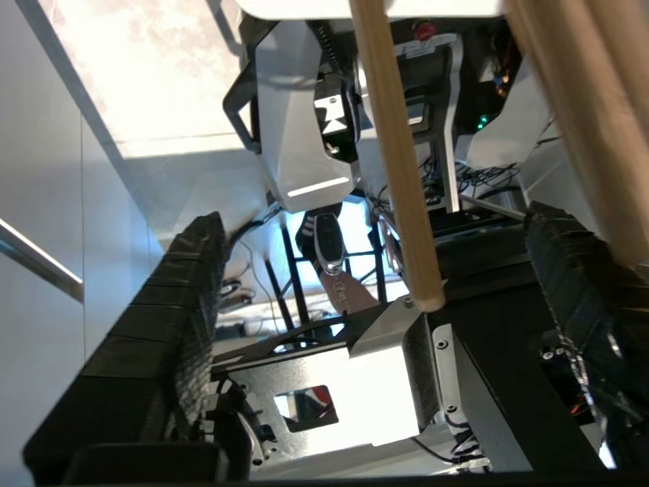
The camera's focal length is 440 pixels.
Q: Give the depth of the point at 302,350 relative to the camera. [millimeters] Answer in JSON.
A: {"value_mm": 405}
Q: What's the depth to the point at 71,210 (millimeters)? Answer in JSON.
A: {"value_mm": 653}
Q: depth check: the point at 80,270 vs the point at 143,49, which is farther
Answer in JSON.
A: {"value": "point at 143,49"}
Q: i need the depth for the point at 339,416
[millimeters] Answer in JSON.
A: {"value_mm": 439}
